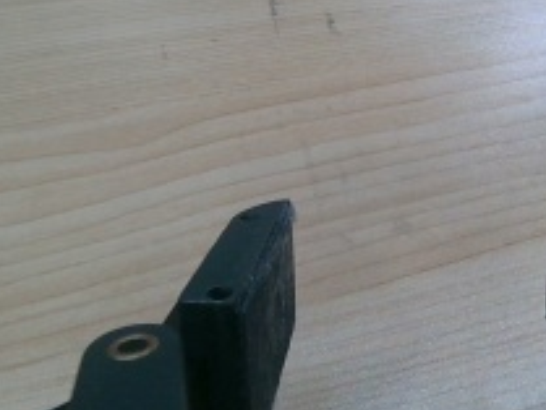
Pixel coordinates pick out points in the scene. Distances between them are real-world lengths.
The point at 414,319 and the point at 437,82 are 9.4 cm apart.
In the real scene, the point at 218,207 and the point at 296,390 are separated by 6.0 cm, point to point.
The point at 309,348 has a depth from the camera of 13.9 cm.
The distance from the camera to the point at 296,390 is 13.3 cm.
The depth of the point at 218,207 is 17.0 cm.
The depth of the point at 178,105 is 20.1 cm.
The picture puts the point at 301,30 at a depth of 22.2 cm.
